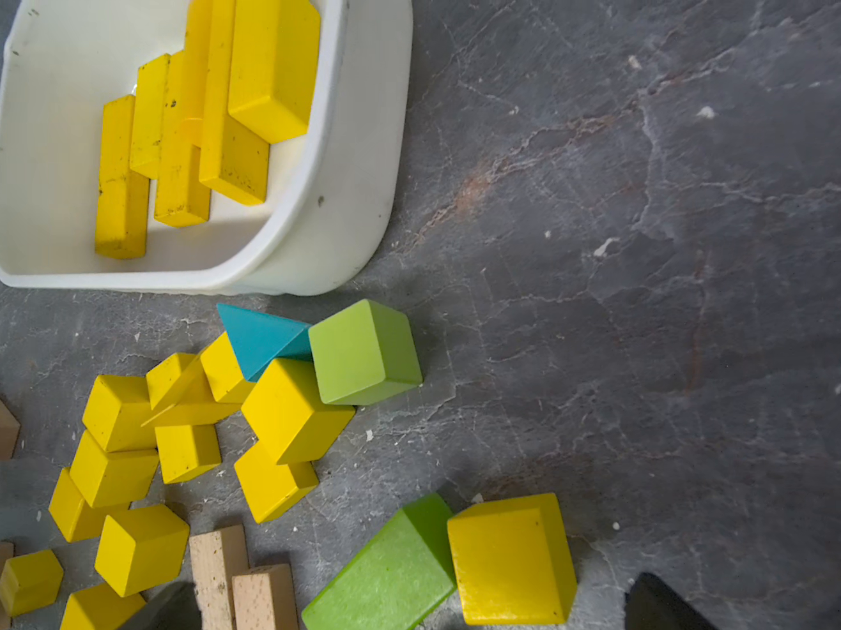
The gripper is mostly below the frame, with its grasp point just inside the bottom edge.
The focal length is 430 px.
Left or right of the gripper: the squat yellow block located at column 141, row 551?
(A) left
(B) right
A
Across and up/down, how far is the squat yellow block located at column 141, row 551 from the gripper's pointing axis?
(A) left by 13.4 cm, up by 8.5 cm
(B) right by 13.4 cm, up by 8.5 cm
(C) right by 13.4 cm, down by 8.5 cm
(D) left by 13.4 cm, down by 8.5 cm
D
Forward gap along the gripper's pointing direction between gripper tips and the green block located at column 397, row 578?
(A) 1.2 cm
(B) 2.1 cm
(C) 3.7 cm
C
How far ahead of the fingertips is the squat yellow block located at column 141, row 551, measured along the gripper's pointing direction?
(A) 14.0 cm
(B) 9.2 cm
B
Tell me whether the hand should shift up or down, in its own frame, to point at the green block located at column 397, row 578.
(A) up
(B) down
B
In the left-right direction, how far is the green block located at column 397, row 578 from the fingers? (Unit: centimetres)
left by 0.4 cm
